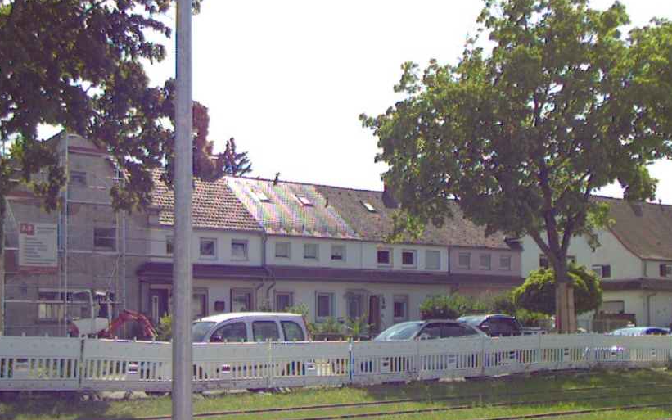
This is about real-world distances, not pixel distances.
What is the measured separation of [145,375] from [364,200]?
33557 millimetres

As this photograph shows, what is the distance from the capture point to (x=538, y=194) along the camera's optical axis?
2533 cm

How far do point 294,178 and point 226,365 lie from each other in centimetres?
3067

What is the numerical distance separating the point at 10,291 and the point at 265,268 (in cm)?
1232

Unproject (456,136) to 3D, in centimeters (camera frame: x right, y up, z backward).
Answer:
(305, 182, -2210)

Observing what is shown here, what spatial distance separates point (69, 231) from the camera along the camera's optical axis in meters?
33.1

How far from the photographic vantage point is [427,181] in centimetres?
2144

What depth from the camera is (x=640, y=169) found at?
28938 millimetres

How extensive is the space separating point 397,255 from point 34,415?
34.2 m

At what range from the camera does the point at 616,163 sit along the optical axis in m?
27.3

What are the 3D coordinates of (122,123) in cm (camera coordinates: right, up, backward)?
(-460, 180, -1706)

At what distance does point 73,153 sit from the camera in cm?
3352

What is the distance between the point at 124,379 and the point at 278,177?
3168 centimetres

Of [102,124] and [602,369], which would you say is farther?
[602,369]

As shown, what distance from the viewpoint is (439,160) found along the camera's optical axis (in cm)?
2174

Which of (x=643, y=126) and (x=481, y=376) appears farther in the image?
(x=643, y=126)

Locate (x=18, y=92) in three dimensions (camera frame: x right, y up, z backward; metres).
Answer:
(-5.86, 2.10, -14.43)

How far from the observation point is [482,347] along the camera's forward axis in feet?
69.2

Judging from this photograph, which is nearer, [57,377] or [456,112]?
[57,377]

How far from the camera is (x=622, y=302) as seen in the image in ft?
194

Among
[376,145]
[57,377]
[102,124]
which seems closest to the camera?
[57,377]

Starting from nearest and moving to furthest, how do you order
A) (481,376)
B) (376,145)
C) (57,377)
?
(57,377) → (481,376) → (376,145)

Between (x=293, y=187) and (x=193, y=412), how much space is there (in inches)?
1317
